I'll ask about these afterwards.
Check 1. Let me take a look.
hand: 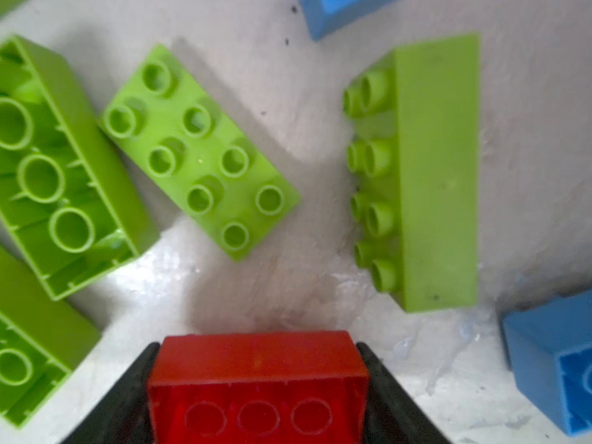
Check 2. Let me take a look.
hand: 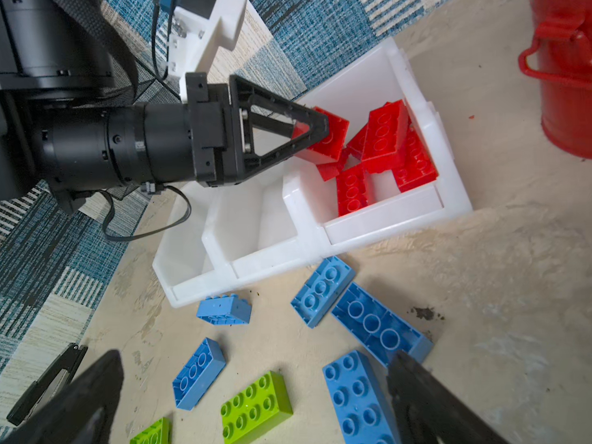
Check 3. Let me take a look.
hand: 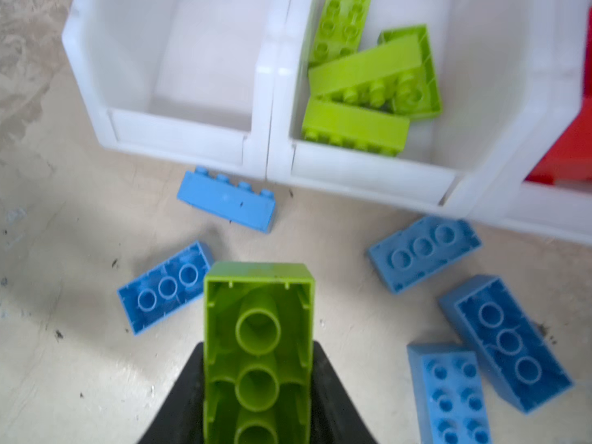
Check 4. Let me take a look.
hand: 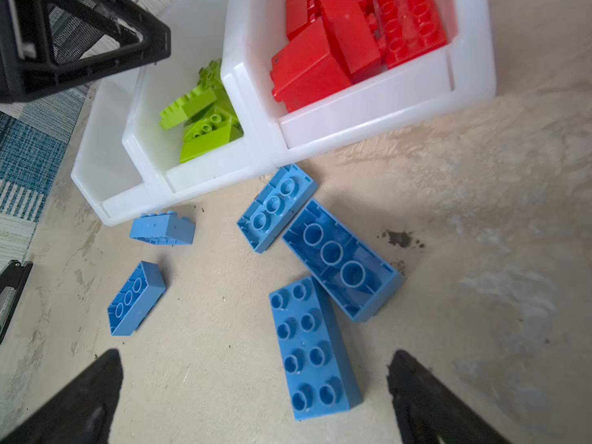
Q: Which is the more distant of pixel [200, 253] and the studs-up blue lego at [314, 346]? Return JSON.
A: {"result": "pixel [200, 253]"}
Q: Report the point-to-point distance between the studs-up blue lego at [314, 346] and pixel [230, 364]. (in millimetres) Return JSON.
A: {"result_mm": 83}
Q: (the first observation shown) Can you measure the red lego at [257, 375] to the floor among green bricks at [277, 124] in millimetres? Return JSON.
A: {"result_mm": 75}
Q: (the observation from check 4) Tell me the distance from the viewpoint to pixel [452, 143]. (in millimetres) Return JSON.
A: {"result_mm": 168}
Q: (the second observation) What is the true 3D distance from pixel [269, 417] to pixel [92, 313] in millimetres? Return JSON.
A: {"result_mm": 707}
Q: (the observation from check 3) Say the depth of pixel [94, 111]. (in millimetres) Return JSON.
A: {"result_mm": 156}
